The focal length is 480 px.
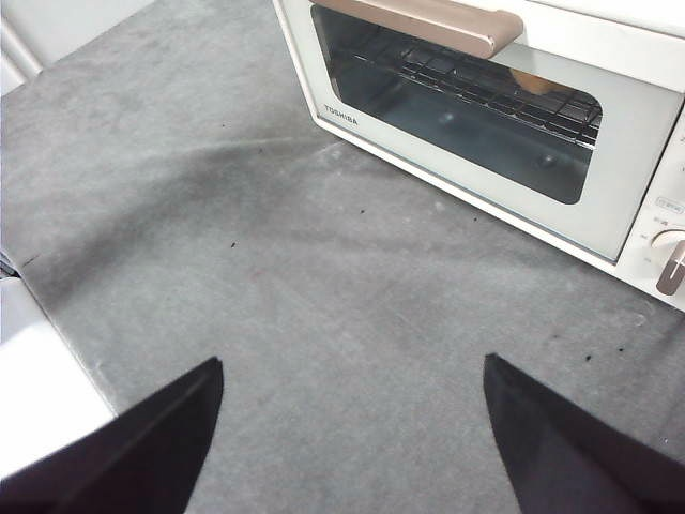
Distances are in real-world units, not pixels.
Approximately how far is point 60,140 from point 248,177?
275mm

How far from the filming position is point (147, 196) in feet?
1.646

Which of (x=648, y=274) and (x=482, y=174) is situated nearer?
(x=648, y=274)

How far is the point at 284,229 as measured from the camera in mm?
440

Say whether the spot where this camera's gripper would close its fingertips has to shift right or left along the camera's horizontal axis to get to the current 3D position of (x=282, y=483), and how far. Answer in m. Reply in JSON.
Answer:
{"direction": "left", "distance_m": 0.046}

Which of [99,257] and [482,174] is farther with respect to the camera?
[99,257]

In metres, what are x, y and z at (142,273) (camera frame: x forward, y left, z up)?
(0.443, 0.190, -0.017)

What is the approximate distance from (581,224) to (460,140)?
154 millimetres

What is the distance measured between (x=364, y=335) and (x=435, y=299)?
0.201 feet

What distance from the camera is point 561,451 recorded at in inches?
3.30

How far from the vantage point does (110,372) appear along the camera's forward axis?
1.282ft

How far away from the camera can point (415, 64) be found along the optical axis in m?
0.479

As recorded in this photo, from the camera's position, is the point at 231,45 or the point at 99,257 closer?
the point at 99,257

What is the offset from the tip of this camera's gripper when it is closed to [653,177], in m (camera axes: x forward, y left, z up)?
(0.129, -0.156, 0.070)

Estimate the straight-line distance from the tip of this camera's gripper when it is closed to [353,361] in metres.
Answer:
0.238

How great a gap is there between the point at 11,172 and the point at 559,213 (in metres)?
0.599

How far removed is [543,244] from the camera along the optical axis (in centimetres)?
38.1

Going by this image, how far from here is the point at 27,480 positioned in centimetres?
7.1

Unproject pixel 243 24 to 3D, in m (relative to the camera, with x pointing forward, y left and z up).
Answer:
(0.660, 0.146, 0.315)

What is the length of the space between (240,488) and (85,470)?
27.8 cm

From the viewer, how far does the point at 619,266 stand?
1.039 ft

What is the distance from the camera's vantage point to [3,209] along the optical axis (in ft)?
1.756

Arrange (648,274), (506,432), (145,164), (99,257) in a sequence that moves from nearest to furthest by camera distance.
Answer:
(506,432), (648,274), (99,257), (145,164)

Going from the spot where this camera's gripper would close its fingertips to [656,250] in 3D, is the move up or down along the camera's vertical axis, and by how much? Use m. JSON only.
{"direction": "up", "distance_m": 0.033}

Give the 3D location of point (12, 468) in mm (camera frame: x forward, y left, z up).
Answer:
(359, 253, -159)

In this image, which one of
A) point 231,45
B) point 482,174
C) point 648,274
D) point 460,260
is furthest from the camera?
point 231,45

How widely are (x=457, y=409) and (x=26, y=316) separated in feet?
1.272
